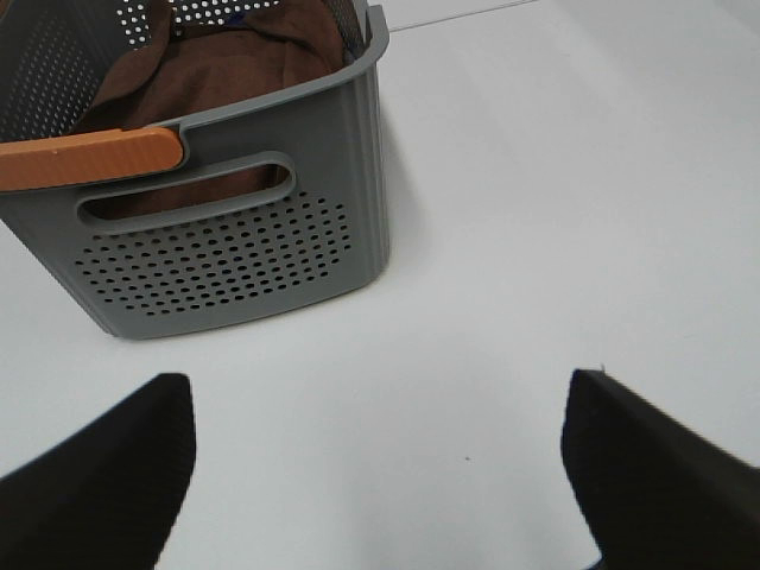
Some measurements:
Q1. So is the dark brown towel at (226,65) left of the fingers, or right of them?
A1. Left

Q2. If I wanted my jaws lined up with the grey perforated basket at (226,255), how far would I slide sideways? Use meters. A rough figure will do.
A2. Left by 0.09 m

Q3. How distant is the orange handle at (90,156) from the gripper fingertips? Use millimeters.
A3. 230 mm

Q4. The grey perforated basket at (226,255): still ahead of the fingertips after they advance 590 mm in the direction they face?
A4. No

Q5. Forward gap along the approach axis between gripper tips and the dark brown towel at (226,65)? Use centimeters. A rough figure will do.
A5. 38 cm

